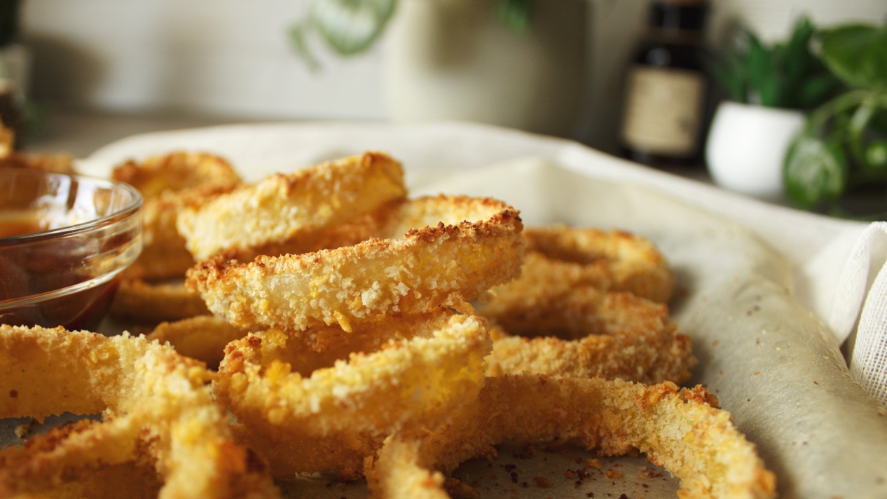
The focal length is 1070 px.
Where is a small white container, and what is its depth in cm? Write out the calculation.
Location: (750, 147)
Endpoints: (736, 190), (765, 106)
Apparent span = √((765 - 736)² + (190 - 106)²) = 89 px
Physical span ≈ 5.8 cm
Distance from the camera = focal length × physical span / apparent span = 1070 × 5.8 / 89 = 69.7 cm
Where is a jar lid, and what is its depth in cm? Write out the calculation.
Location: (679, 10)
Endpoints: (649, 12), (708, 10)
Apparent span = √((708 - 649)² + (12 - 10)²) = 59 px
Physical span ≈ 4.0 cm
Distance from the camera = focal length × physical span / apparent span = 1070 × 4.0 / 59 = 72.5 cm
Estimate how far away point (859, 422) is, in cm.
39.1
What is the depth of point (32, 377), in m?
0.396
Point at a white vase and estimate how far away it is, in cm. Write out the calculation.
Location: (485, 61)
Endpoints: (384, 55), (584, 69)
Apparent span = √((584 - 384)² + (69 - 55)²) = 200 px
Physical span ≈ 13.9 cm
Distance from the camera = focal length × physical span / apparent span = 1070 × 13.9 / 200 = 74.4 cm
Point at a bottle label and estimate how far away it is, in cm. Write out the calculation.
Location: (663, 111)
Endpoints: (659, 155), (668, 67)
Apparent span = √((668 - 659)² + (155 - 67)²) = 88 px
Physical span ≈ 6.1 cm
Distance from the camera = focal length × physical span / apparent span = 1070 × 6.1 / 88 = 74.2 cm
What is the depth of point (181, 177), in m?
0.562
